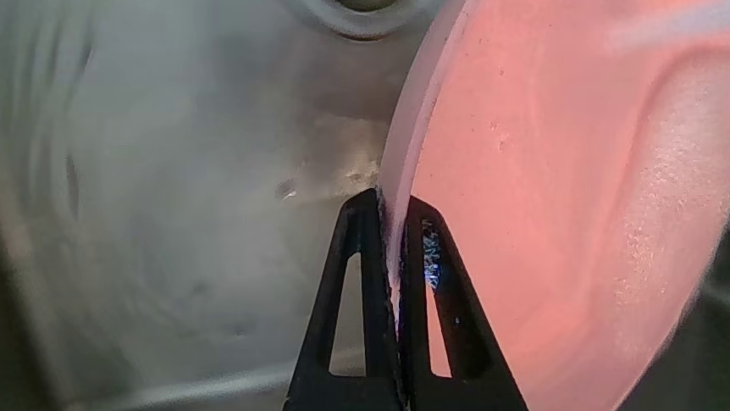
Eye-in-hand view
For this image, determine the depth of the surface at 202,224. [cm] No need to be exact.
33 cm
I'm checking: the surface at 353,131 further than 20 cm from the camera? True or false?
true
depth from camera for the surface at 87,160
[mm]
308 mm
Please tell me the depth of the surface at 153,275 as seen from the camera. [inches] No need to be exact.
13 in
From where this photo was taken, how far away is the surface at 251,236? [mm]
341 mm
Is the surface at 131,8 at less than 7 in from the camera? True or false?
false
